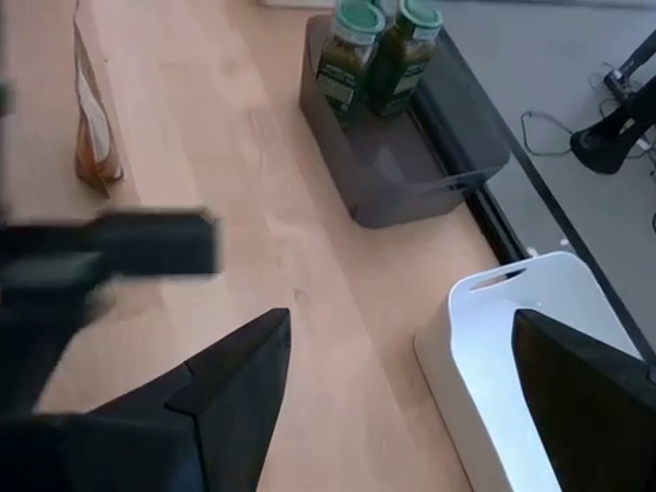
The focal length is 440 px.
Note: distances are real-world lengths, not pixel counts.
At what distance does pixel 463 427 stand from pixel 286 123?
316 mm

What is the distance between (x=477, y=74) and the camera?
6.658ft

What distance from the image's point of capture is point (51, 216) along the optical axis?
342 millimetres

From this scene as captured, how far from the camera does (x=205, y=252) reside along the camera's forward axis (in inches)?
5.17

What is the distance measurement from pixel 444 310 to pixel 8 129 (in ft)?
1.208

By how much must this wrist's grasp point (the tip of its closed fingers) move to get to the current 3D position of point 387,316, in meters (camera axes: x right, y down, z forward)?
(0.032, 0.040, 0.260)

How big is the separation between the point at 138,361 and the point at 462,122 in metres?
0.349

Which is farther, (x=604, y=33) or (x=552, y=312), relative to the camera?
(x=604, y=33)

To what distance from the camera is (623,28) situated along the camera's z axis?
8.760 ft

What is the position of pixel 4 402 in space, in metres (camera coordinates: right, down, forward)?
(-0.084, 0.041, 0.120)

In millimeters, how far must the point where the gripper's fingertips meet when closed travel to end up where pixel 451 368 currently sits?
215

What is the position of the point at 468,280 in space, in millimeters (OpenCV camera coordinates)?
(100, 25, 308)

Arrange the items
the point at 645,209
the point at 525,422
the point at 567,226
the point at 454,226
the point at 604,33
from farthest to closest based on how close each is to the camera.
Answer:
the point at 604,33 > the point at 645,209 > the point at 567,226 > the point at 454,226 > the point at 525,422

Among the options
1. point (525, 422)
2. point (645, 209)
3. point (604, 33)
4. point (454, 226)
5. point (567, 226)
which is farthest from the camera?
point (604, 33)

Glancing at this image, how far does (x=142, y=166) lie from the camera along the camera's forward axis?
1.252 ft

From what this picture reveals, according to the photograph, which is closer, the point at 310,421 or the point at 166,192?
the point at 310,421

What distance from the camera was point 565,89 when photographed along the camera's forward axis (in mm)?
2161

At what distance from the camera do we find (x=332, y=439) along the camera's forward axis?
311mm

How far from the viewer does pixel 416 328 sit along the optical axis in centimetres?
36.8

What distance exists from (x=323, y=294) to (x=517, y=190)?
61.43 inches

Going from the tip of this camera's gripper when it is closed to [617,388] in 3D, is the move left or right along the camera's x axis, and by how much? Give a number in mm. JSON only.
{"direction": "right", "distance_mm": 27}

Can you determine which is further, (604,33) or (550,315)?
(604,33)

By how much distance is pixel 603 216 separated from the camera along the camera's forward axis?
1.756 meters

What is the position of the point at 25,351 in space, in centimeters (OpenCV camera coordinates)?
(-7.6, 2.7, 11.5)

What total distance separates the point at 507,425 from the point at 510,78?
212.4 centimetres

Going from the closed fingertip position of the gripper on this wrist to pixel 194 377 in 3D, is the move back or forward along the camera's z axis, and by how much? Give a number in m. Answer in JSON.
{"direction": "back", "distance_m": 0.038}
